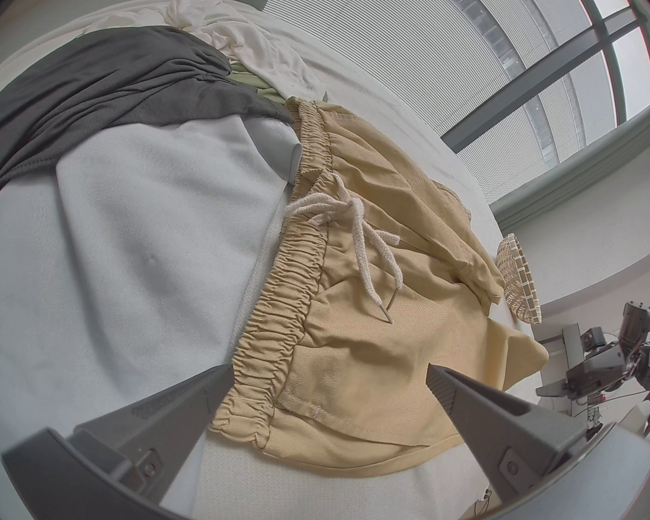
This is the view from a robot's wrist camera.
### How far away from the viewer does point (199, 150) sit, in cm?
11.1 centimeters

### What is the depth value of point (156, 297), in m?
0.076 meters

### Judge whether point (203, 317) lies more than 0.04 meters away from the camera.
yep

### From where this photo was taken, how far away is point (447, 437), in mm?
151 millimeters

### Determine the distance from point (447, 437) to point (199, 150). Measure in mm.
335 millimeters

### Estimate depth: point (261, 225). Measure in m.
0.134 meters

